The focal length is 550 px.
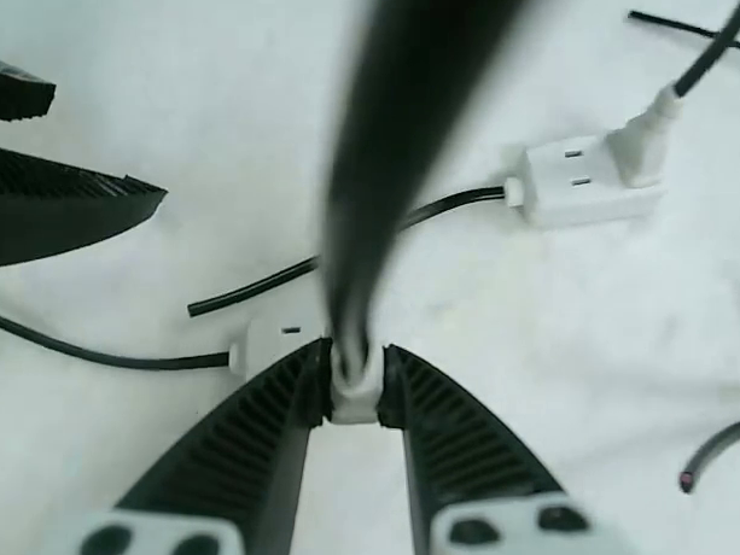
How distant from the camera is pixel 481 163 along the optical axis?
232 mm

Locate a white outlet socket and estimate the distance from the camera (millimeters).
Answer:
[271,345], 212 millimeters

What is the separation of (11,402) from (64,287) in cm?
5.0

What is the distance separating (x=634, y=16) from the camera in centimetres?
24.4

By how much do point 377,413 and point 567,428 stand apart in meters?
0.100

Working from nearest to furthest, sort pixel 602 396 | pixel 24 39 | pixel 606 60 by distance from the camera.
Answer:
pixel 602 396, pixel 606 60, pixel 24 39

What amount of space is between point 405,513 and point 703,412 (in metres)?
0.109

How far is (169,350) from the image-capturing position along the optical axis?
223 millimetres

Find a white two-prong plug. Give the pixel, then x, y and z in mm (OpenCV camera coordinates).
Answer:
(354,381), at (-4, 24, 126)

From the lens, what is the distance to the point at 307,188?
0.789ft

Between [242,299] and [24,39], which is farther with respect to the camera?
[24,39]

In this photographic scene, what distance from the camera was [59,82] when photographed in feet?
0.916

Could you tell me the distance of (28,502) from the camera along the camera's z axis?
0.683ft

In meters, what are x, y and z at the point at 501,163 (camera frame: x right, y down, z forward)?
(0.055, -0.048, 0.231)

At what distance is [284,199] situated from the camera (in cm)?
24.0

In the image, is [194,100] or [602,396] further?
[194,100]

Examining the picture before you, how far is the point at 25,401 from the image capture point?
0.727 feet

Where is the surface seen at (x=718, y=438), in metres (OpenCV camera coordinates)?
(0.119, 0.055, 0.189)

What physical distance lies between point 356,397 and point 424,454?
0.034 meters
